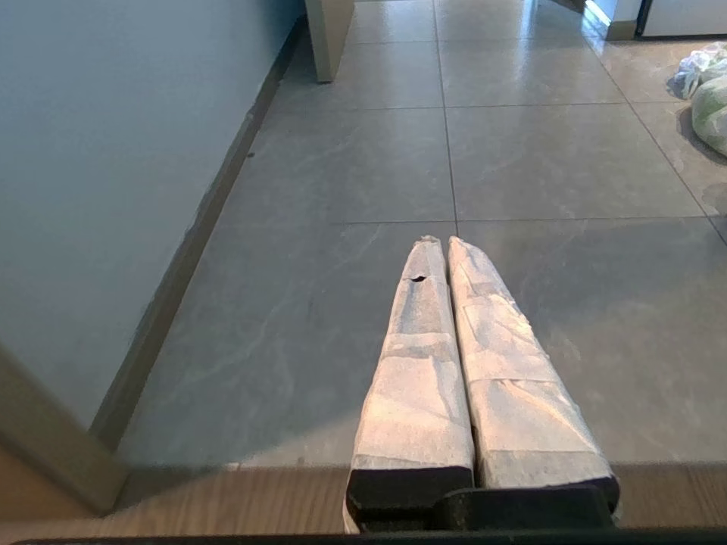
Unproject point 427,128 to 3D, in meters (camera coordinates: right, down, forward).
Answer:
(0.201, -0.452, 1.538)

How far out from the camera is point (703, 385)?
81.1 centimetres

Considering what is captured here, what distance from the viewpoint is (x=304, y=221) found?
4.049ft

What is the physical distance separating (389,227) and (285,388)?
48.6cm

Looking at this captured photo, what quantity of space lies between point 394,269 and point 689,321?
597mm

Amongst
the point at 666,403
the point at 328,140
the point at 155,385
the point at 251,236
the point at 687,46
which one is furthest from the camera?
the point at 687,46

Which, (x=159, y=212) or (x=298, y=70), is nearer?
(x=159, y=212)

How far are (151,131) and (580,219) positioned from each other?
0.969 meters

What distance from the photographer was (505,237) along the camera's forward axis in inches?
44.66

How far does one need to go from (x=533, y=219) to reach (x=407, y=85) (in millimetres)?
852

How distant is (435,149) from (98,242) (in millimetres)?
941

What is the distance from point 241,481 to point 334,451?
0.148 metres

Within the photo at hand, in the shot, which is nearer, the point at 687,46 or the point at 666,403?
the point at 666,403

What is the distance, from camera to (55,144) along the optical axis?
739 millimetres

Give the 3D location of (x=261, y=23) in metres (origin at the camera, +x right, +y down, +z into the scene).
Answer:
(-0.337, -0.832, 1.673)

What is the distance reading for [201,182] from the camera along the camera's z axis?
1.218 metres

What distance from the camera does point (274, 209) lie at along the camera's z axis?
4.199 feet

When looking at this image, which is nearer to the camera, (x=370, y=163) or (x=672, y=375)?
(x=672, y=375)

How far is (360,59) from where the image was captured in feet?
6.496

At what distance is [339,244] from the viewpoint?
3.810ft

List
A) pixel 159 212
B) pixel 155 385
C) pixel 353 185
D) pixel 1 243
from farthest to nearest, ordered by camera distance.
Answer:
pixel 353 185 > pixel 159 212 > pixel 155 385 > pixel 1 243

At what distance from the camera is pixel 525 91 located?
5.527 feet

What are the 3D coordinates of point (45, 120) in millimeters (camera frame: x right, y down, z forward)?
(-445, -213, 724)
